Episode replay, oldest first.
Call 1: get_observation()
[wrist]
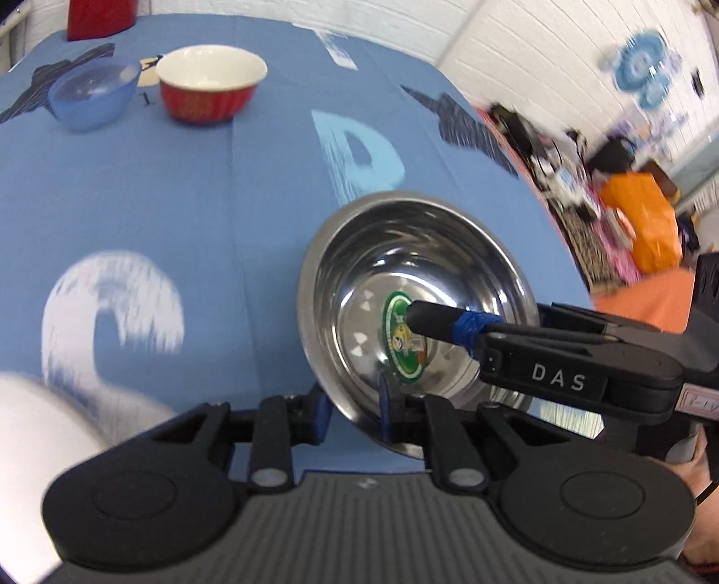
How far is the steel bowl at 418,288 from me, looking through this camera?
approximately 20.6 centimeters
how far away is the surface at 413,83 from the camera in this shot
approximately 51.6 centimeters
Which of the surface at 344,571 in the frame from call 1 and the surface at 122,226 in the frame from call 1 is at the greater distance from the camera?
the surface at 122,226 in the frame from call 1
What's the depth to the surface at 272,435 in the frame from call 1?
approximately 7.6 centimeters
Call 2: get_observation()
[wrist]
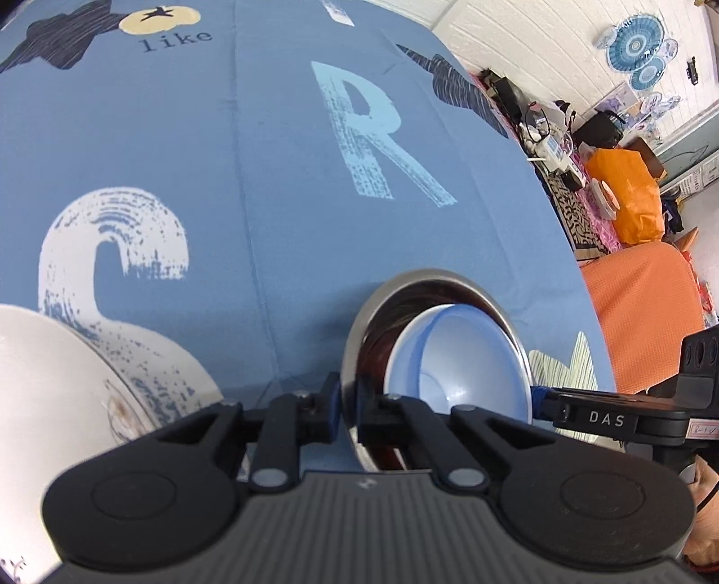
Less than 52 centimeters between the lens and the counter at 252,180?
yes
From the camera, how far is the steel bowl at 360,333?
approximately 15.1 centimeters
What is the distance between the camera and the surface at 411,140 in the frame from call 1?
approximately 38.9 centimeters
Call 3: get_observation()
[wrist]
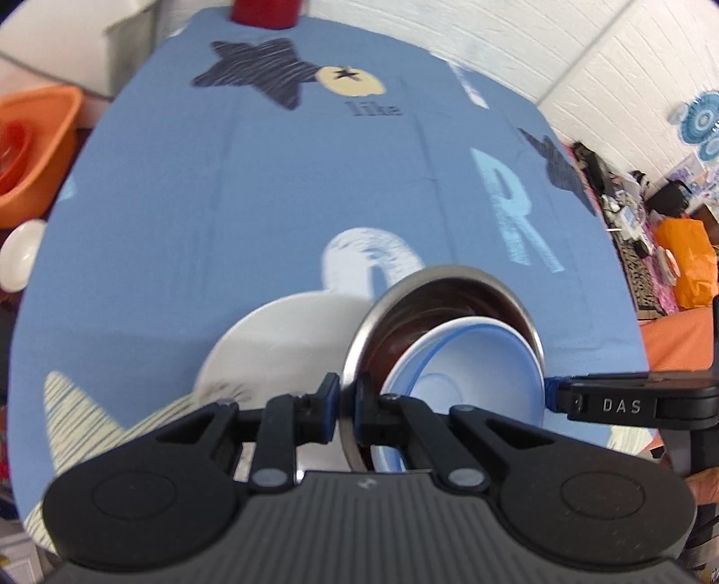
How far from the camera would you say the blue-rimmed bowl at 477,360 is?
approximately 18.0 centimeters
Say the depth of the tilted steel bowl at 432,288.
approximately 17.3 centimeters
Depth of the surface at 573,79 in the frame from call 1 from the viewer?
approximately 74.6 centimeters
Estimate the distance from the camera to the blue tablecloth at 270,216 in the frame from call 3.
approximately 28.9 centimeters
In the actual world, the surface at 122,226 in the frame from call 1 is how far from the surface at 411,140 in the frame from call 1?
approximately 33.9 centimeters
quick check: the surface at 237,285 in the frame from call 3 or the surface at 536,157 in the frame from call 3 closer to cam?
the surface at 237,285 in the frame from call 3
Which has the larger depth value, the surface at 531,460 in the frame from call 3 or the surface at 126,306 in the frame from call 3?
the surface at 126,306 in the frame from call 3
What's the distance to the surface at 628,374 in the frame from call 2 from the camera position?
approximately 64.0 centimeters
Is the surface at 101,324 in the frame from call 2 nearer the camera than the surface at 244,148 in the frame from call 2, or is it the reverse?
the surface at 101,324 in the frame from call 2
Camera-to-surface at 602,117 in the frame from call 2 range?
approximately 101.8 centimeters
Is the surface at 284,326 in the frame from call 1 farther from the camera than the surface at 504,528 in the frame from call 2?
yes
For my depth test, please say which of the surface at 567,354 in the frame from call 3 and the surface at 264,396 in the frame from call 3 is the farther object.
the surface at 567,354 in the frame from call 3
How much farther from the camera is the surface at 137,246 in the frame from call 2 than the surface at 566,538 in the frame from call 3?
12.4 centimeters
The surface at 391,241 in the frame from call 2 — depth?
approximately 25.9 centimeters
